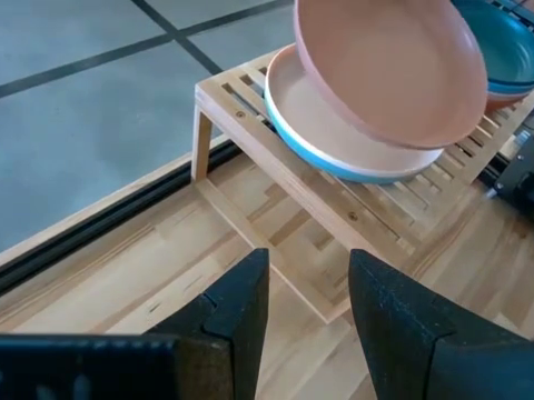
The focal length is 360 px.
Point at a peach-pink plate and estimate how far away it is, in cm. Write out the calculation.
Location: (362, 160)
Edges: (266, 79), (404, 177)
Span in the image = √((404 - 266)² + (177 - 79)²) = 169 px
Actual span ≈ 15.0 cm
Distance = focal length · actual span / span in the image = 360 · 15.0 / 169 = 32.0 cm
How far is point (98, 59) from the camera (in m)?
1.757
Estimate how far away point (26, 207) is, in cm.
127.1
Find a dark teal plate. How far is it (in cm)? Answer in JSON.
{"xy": [513, 49], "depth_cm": 45.4}
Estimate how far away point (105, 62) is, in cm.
175.8
